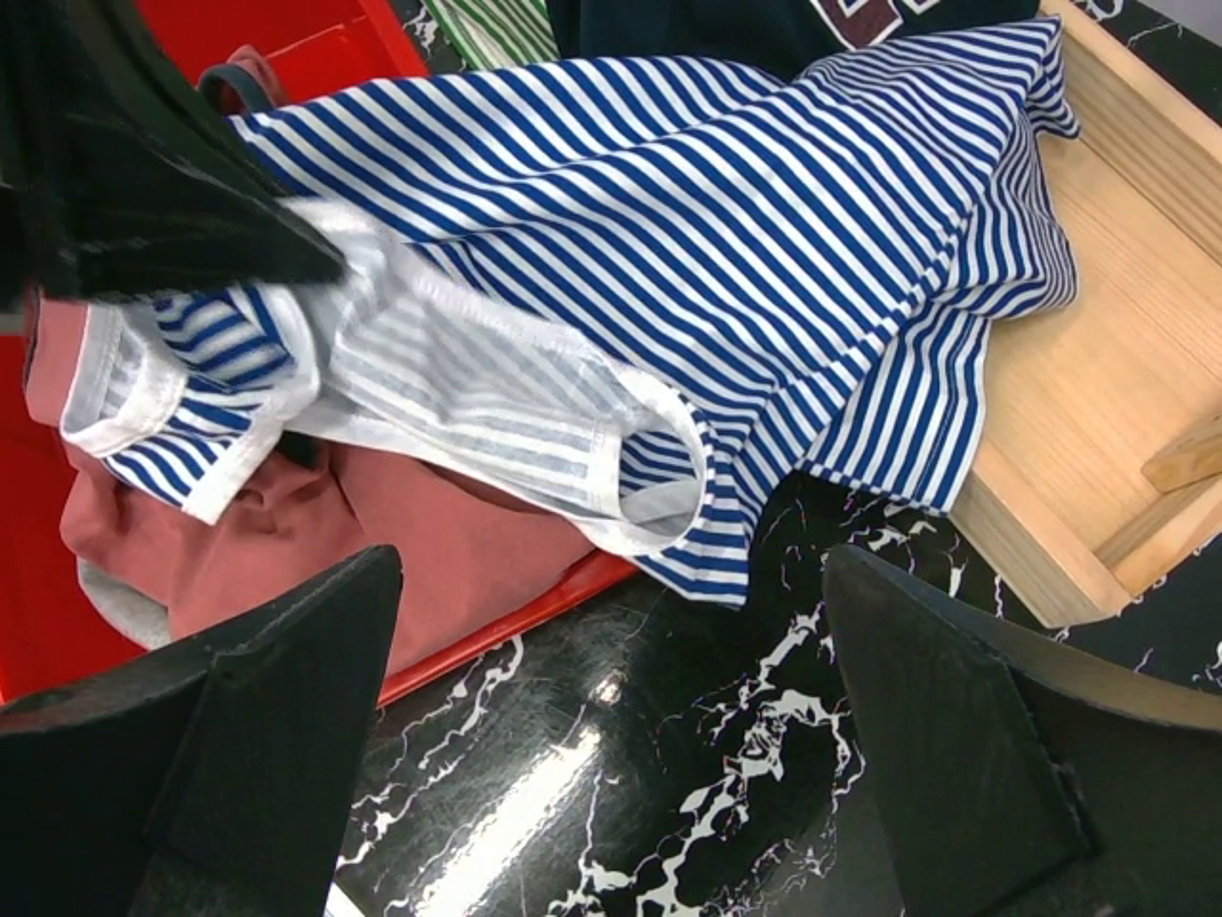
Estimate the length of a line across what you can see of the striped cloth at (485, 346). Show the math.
Real span ≈ 44.0 cm
Edges: (77, 382), (1071, 295)
Span in pixels = √((1071 - 77)² + (382 - 295)²) = 998 px
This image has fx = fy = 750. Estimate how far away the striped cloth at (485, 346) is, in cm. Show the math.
Distance from the camera = focal length · real span / span in pixels = 750 · 44.0 / 998 = 33.1 cm
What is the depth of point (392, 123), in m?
0.293
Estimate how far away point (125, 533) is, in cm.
35.2
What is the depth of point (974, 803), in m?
0.088
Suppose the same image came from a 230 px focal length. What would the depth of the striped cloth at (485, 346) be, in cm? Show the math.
Distance from the camera = focal length · real span / span in pixels = 230 · 44.0 / 998 = 10.1 cm
